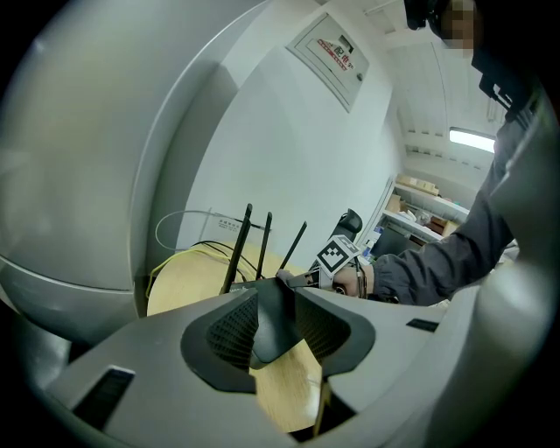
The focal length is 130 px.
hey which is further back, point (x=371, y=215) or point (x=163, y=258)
Point (x=371, y=215) is the farther one.
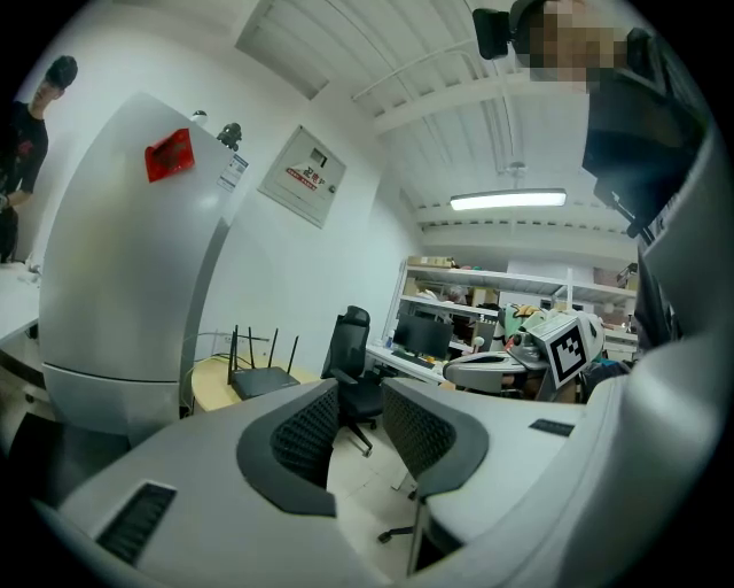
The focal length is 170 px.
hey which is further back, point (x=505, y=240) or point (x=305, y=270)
Point (x=505, y=240) is the farther one.
